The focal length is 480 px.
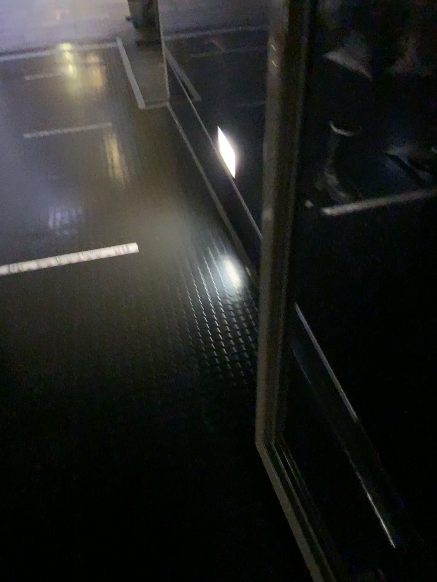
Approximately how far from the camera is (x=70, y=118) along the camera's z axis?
3.48m

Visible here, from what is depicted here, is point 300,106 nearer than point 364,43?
No

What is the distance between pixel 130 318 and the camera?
1755 millimetres

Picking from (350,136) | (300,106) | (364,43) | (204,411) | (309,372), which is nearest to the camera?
(364,43)

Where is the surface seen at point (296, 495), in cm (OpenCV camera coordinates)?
(17, 46, 106)

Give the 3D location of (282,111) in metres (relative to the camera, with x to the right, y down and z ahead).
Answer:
(0.09, -0.23, 0.64)

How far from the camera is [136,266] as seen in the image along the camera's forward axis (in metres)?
2.01

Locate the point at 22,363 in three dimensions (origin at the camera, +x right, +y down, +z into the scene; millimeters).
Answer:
(-647, 263, 1607)

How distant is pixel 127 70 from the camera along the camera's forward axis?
4117 mm

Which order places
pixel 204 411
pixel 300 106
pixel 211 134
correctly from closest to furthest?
pixel 300 106, pixel 204 411, pixel 211 134

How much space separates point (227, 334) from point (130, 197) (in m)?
1.16

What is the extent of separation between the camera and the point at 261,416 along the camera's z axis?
3.59ft

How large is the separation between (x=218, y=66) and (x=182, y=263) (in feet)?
2.93

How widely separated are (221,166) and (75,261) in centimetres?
76

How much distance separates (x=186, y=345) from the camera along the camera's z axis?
163cm

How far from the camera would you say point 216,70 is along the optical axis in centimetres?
216

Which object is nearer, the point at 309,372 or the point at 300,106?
the point at 300,106

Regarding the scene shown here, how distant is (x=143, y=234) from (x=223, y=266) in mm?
443

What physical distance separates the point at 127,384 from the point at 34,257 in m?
0.87

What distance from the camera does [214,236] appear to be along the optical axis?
85.3 inches

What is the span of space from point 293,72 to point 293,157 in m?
0.11

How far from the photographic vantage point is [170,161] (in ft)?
9.23
